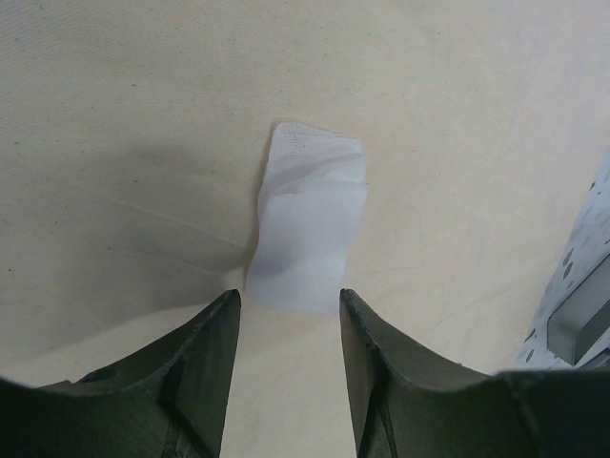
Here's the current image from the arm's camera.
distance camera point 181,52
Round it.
~4 inches

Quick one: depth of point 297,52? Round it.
~5 inches

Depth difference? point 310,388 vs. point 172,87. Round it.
~4 inches

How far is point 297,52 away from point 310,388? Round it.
~7 inches

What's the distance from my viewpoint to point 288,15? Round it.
~5 inches

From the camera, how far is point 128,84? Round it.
~4 inches

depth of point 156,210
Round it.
~5 inches

